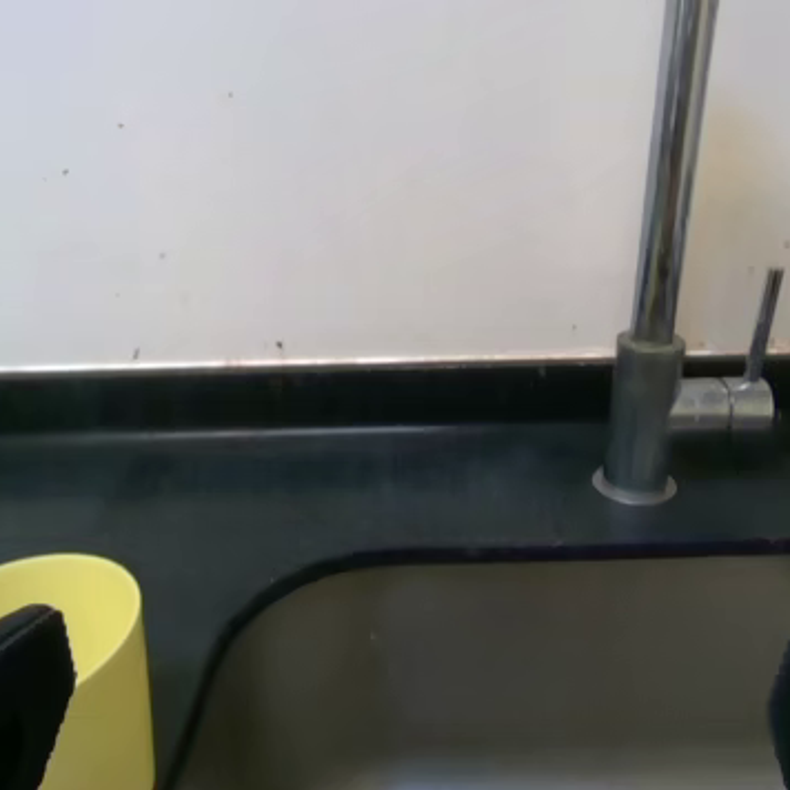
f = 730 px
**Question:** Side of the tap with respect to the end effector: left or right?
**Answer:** Looks like right.

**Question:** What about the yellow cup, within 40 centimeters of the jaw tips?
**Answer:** yes

